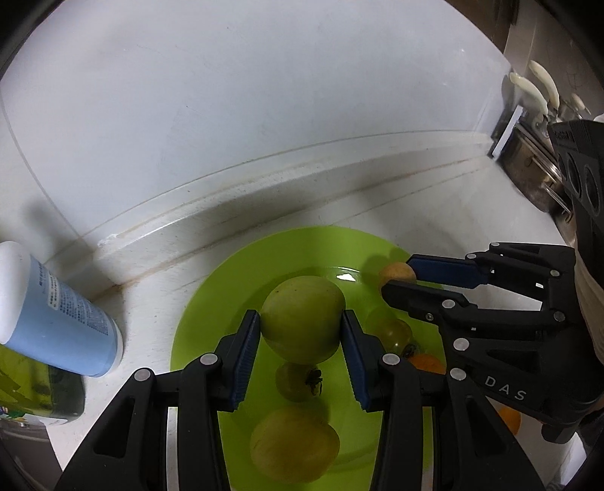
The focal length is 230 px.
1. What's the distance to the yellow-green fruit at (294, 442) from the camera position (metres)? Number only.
0.085
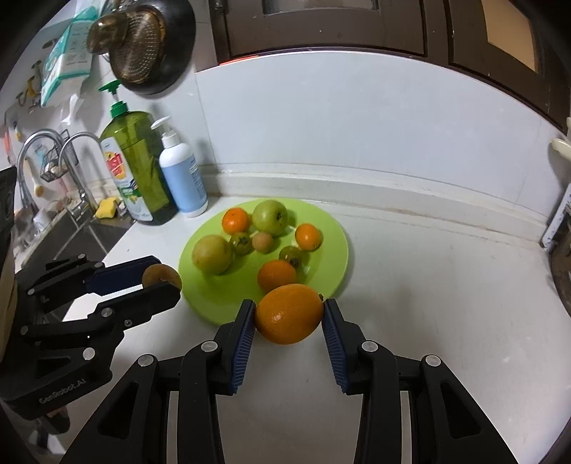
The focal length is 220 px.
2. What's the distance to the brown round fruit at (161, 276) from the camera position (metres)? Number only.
0.121
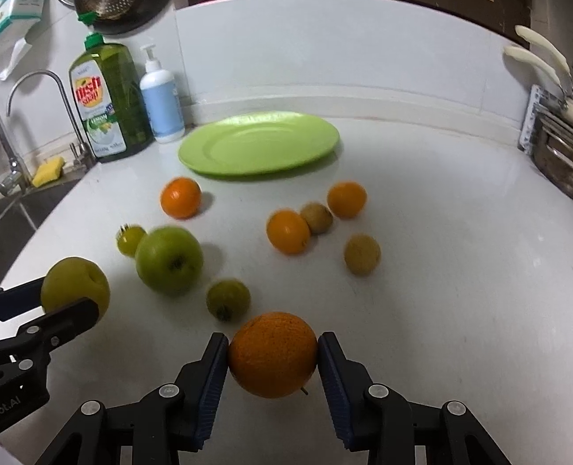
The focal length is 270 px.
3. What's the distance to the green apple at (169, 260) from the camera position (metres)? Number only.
0.165
